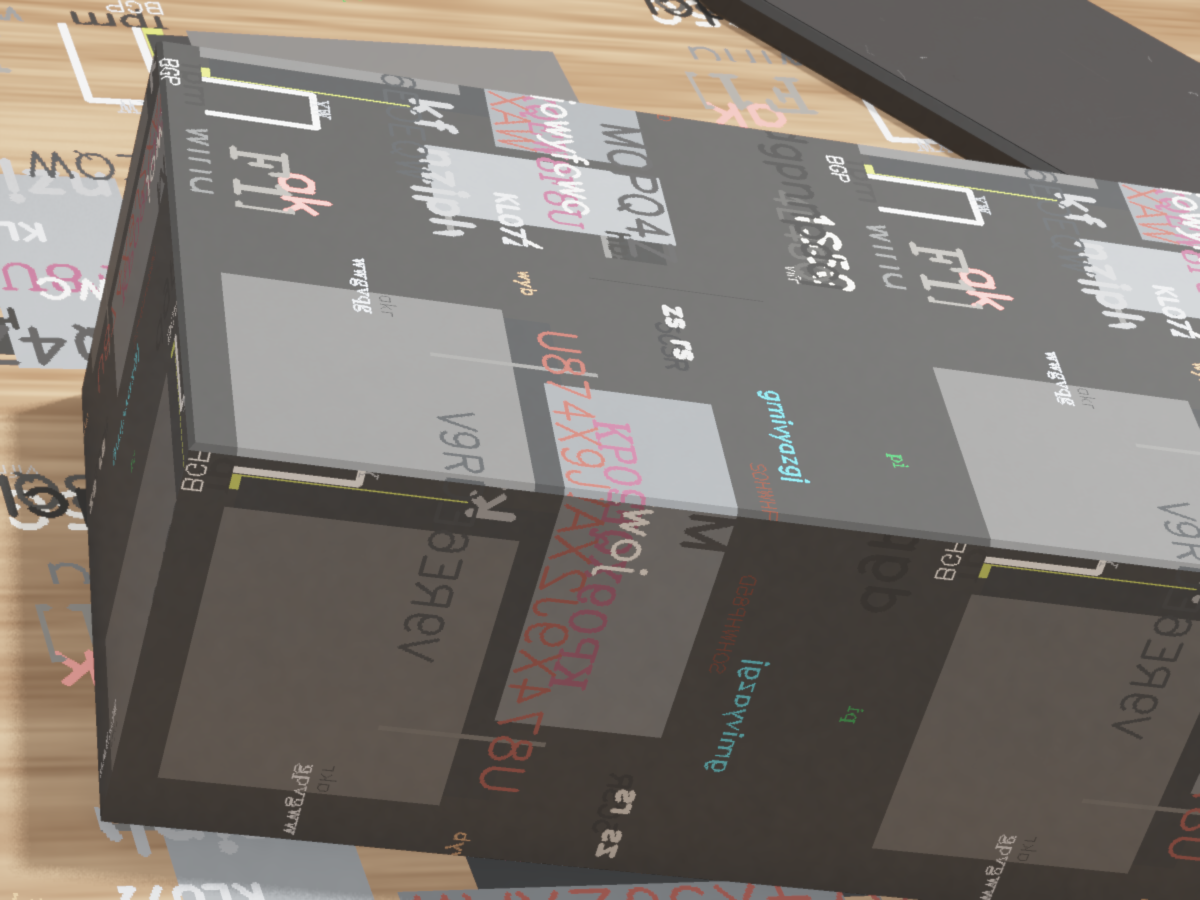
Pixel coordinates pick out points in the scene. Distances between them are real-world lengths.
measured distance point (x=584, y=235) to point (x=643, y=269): 1.1 cm
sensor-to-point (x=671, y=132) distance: 59.8 cm
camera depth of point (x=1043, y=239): 60.0 cm
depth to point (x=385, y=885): 54.5 cm
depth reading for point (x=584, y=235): 56.7 cm
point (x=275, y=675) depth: 52.8 cm
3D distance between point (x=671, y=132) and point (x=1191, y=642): 11.7 cm
